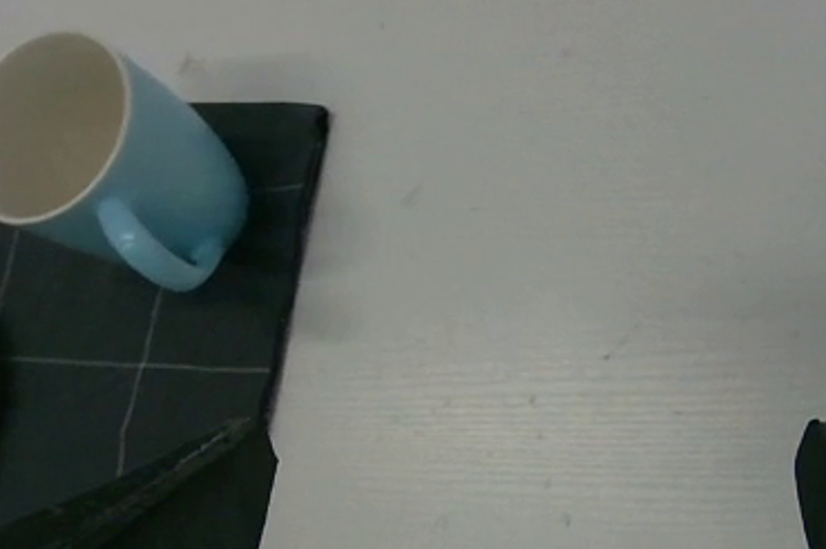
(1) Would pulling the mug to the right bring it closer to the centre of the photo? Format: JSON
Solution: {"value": "yes"}
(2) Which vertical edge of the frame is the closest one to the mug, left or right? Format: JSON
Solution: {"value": "left"}
